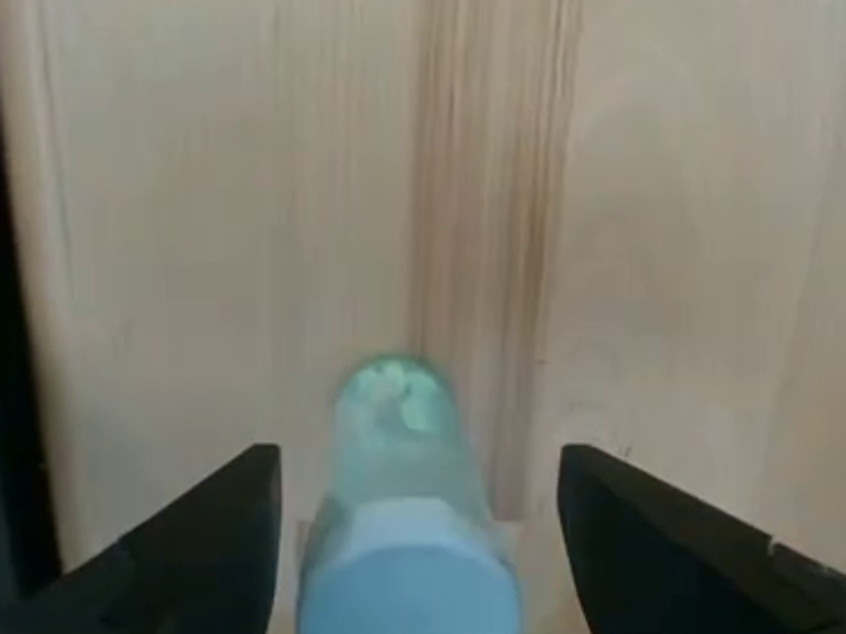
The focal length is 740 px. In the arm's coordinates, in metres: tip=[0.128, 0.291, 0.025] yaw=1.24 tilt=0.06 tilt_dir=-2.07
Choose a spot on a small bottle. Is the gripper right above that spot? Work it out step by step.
Small bottle: at (409, 591)
Spot straight below the gripper: (442, 467)
Gap right in the image: about -0.004 m
Gap up in the image: about 0.003 m
Image right, in the arm's axes = (cos(yaw), sin(yaw)) = (cos(1.24), sin(1.24)) = (0.325, 0.946)
Image up, in the arm's axes = (-sin(yaw), cos(yaw)) = (-0.946, 0.325)
Move = gap right * image right + gap up * image up = -0.004 * (0.325, 0.946) + 0.003 * (-0.946, 0.325) = (-0.004, -0.003) m
Target = tip + move = (0.128, 0.291) + (-0.004, -0.003) = (0.124, 0.288) m
Length of the move = sqrt((-0.004)^2 + (-0.003)^2) = 0.005 m
Lined up (within 0.02 m)? 0.005 < 0.02, so yes
